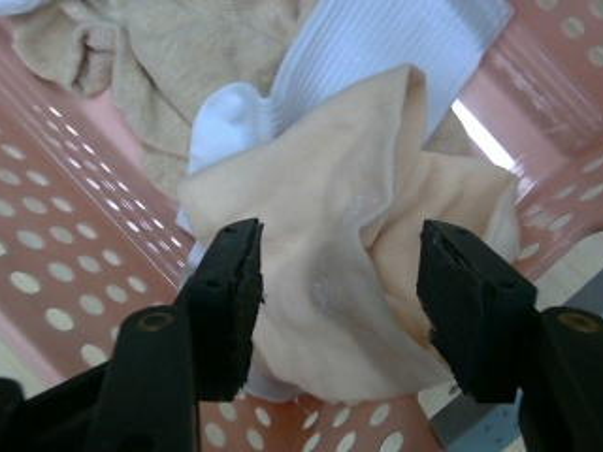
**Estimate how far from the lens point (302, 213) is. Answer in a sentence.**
As far as I can tell, point (302, 213) is 14.1 centimetres from the camera.

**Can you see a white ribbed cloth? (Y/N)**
Y

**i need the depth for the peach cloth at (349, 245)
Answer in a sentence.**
The distance from the camera to the peach cloth at (349, 245) is 13.1 centimetres.

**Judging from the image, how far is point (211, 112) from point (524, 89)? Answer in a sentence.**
Taking depth into account, point (211, 112) and point (524, 89) are 13.2 centimetres apart.

